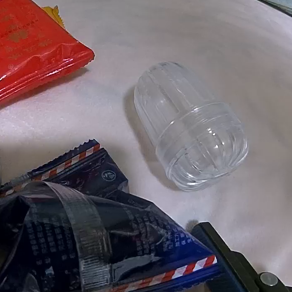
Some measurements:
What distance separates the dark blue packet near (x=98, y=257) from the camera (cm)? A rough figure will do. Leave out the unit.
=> 7
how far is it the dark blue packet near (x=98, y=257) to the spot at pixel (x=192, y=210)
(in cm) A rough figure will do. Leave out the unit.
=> 9
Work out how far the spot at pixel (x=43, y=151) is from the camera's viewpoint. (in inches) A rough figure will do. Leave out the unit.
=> 6
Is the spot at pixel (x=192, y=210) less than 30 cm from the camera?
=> Yes.
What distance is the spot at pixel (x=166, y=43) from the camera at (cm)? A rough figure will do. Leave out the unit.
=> 25
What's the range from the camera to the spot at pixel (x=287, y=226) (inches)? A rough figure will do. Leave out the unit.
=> 6
